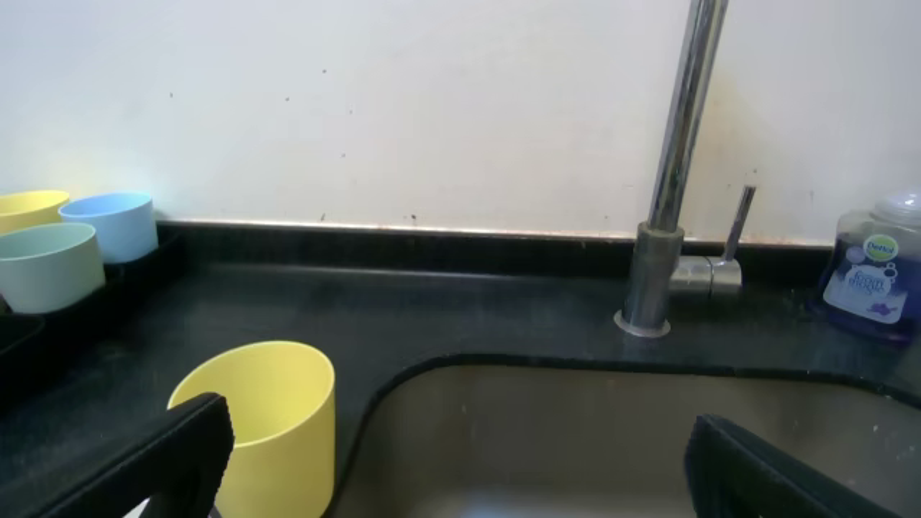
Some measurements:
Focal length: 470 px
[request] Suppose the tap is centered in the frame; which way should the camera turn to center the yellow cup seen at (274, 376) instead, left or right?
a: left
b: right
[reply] a
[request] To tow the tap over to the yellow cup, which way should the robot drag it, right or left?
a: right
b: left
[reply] b
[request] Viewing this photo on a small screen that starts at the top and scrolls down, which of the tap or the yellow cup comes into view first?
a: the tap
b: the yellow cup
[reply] a
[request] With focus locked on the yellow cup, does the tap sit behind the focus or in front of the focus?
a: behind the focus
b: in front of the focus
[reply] a
